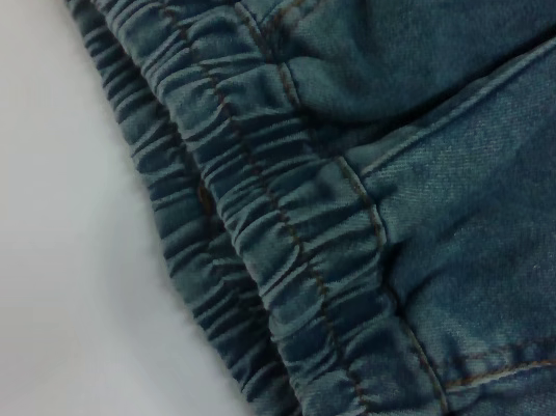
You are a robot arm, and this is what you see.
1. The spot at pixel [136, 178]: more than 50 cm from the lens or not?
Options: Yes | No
No
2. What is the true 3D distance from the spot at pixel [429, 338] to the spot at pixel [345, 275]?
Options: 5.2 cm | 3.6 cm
3.6 cm
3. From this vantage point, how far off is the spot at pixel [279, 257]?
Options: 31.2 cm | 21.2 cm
21.2 cm
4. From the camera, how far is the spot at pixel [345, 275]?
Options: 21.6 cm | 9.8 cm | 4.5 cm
21.6 cm
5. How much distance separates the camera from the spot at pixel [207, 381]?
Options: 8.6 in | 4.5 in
8.6 in
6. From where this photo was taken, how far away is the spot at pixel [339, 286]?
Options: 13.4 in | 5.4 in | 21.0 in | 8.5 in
8.5 in
